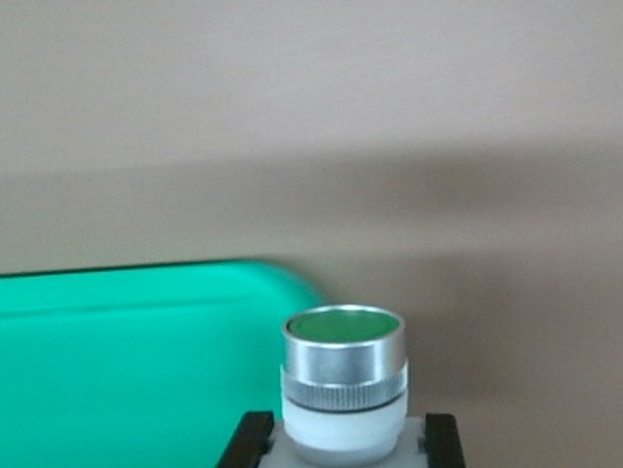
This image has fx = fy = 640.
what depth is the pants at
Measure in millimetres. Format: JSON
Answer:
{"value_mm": null}
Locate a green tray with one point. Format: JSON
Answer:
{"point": [38, 366]}
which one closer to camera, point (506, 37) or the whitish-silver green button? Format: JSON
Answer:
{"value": "whitish-silver green button"}
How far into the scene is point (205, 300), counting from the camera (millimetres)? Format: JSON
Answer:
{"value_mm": 285}
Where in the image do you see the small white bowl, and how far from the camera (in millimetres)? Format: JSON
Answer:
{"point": null, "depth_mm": null}
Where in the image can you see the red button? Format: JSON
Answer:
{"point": null}
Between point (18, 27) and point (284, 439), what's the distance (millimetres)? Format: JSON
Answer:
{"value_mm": 218}
